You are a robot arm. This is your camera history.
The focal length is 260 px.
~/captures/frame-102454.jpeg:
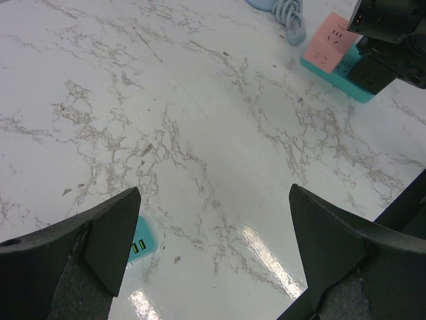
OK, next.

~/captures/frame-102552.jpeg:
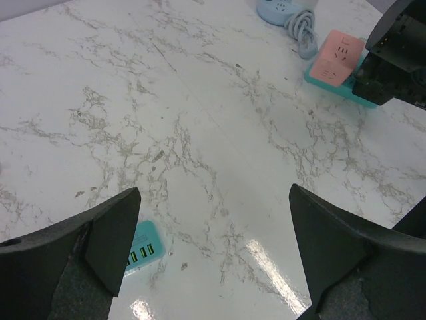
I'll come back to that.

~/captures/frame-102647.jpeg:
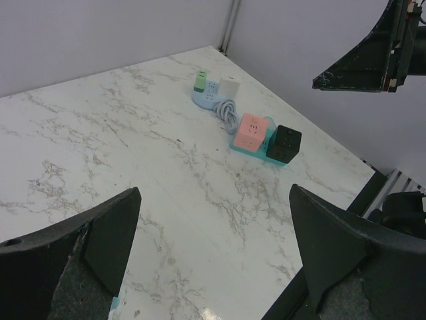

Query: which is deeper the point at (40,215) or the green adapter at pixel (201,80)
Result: green adapter at pixel (201,80)
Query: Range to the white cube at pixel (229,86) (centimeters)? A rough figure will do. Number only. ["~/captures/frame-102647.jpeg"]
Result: 71
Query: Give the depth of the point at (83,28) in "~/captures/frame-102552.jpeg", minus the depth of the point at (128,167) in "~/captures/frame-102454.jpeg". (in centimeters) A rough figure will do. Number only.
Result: 11
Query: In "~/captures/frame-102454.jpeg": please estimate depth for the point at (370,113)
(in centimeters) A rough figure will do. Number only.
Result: 48
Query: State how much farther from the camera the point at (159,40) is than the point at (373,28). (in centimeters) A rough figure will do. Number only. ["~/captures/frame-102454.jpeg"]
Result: 23
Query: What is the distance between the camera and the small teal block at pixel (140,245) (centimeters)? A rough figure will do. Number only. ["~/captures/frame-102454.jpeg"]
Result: 32
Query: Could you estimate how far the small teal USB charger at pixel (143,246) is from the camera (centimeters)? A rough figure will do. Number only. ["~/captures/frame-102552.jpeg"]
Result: 33
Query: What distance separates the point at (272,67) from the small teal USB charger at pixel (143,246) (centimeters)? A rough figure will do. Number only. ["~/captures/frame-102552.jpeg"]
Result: 40
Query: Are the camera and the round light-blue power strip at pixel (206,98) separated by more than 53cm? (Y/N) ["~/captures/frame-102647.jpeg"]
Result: Y
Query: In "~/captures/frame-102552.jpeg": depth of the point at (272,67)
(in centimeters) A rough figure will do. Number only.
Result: 51
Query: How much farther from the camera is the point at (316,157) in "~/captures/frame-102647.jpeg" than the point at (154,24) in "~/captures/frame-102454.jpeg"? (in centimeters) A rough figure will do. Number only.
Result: 22
